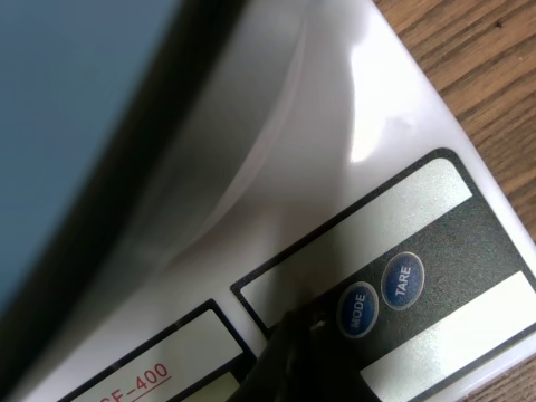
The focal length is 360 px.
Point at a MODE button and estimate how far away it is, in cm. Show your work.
Location: (356, 309)
Endpoints: (357, 283), (357, 337)
Size in the image = 337 - 283 = 54 px
Real size ≈ 1.5 cm
Depth = focal length · real size / size in the image = 360 · 1.5 / 54 = 10.0 cm
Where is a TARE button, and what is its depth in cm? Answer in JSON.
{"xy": [401, 280], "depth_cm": 9.6}
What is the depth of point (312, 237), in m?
0.095
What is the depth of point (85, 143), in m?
0.105
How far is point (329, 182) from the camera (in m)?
0.095
